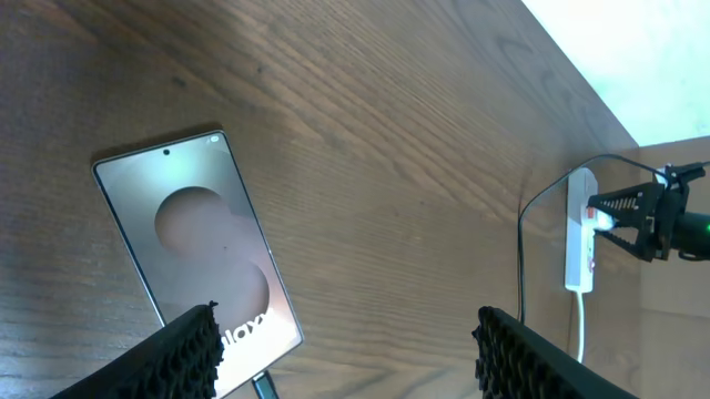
What's the depth to the surface at (293, 319)? A rough figure will do.

Depth: 262 millimetres.

Give me the depth of the surface at (415, 246). A rough figure will do.

Roughly 361 millimetres from the viewpoint.

The surface at (193, 161) and the surface at (369, 192): which of them is farther from the lens?

It's the surface at (369, 192).

How far off is the surface at (234, 31) from the surface at (369, 192)? A rough figure will do.

Roughly 167 millimetres in a straight line.

